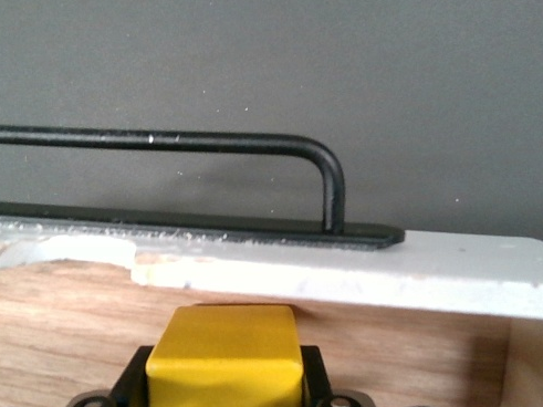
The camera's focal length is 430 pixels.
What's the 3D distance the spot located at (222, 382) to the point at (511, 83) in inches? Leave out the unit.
10.1
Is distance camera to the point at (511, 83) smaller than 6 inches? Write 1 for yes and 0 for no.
0
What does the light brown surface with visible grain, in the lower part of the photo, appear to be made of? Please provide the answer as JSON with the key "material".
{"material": "wood"}
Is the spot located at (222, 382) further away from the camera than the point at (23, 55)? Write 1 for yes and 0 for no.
0
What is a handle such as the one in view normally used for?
A handle is normally used for gripping something in order to pull, open or carry it.
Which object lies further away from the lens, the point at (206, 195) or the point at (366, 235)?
point at (206, 195)
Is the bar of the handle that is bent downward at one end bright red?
No, the bar of the handle is black.
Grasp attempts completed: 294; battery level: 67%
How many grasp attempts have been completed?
A total of 294 grasp attempts have been completed.
